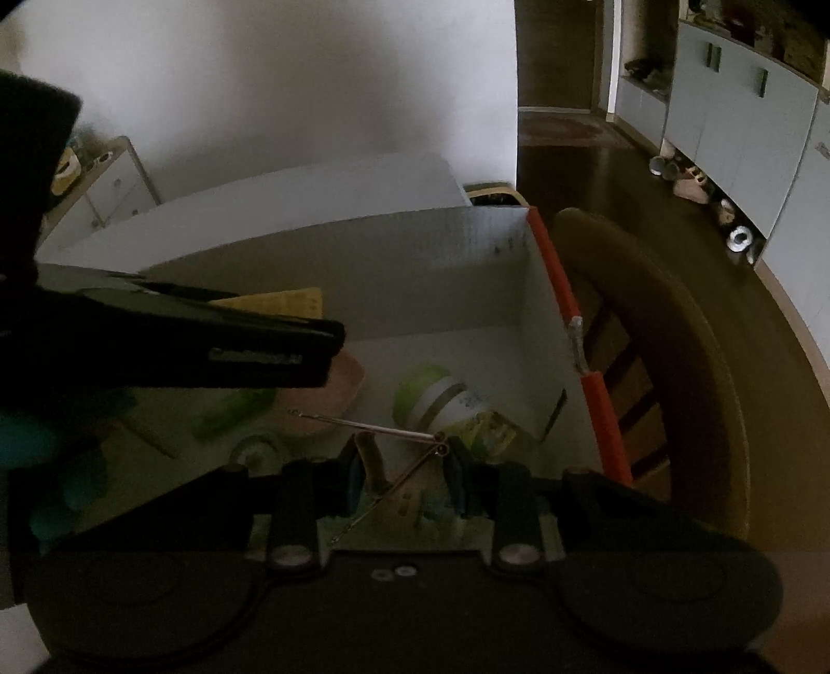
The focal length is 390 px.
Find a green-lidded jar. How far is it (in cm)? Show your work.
Pixel: (433, 401)
Edge pixels: (399, 387), (537, 445)
Apparent size = √((537 - 399)² + (445 - 387)²) = 150 px
Actual size ≈ 8.4 cm
Distance = focal length × actual size / apparent size = 390 × 8.4 / 150 = 21.8 cm
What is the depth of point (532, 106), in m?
2.232
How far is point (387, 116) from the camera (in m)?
1.014
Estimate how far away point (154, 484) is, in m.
0.243
